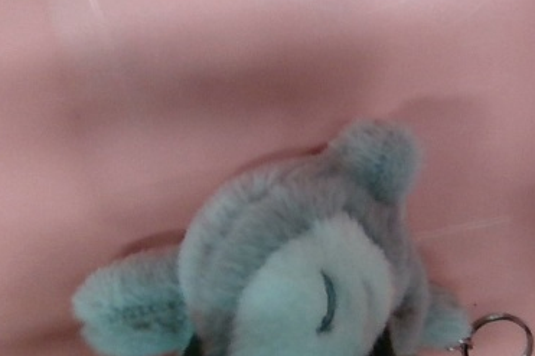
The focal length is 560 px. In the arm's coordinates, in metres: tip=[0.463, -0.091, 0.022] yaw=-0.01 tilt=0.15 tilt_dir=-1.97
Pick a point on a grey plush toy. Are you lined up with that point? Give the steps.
Grey plush toy: pixel (302, 306)
Spot straight below the gripper: (295, 330)
Error right in the picture ≈ 0.006 m
Error up in the picture ≈ 0.027 m
Picture right, in the arm's axes = (cos(yaw), sin(yaw)) = (cos(-0.01), sin(-0.01)) = (1.000, -0.010)
Picture up, in the arm's axes = (-sin(yaw), cos(yaw)) = (0.010, 1.000)
Move = error right · picture right + error up · picture up = 0.006 · (1.000, -0.010) + 0.027 · (0.010, 1.000) = (0.006, 0.027) m
Goal = tip + move = (0.463, -0.091) + (0.006, 0.027) = (0.469, -0.064) m
Distance to move = √(0.006² + 0.027²) = 0.028 m
Lined up (within 0.02 m)? 0.028 ≥ 0.02, so no
